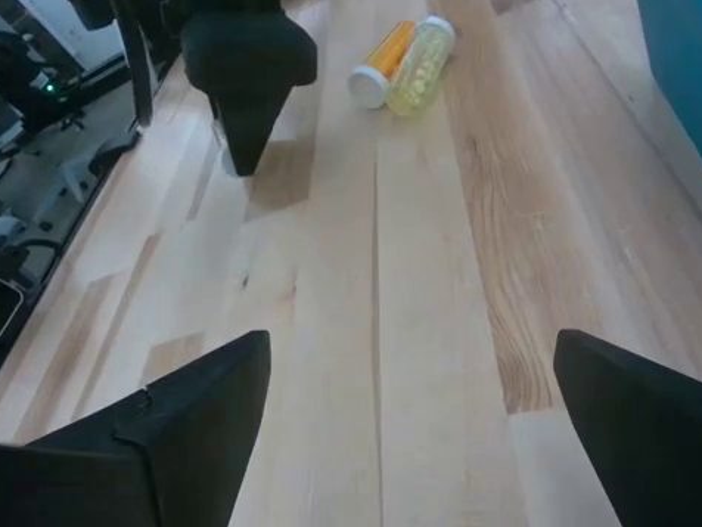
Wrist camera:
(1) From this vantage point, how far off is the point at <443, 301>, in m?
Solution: About 0.189 m from the camera.
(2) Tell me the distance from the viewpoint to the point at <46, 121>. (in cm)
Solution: It's 71.6 cm away.
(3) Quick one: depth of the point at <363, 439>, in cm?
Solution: It's roughly 16.9 cm from the lens.
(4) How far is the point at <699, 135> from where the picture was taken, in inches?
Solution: The point at <699, 135> sits about 6.5 in away.
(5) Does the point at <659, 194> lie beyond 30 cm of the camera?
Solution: Nope.
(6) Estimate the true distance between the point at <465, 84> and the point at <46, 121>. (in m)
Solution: My estimate is 0.686 m.
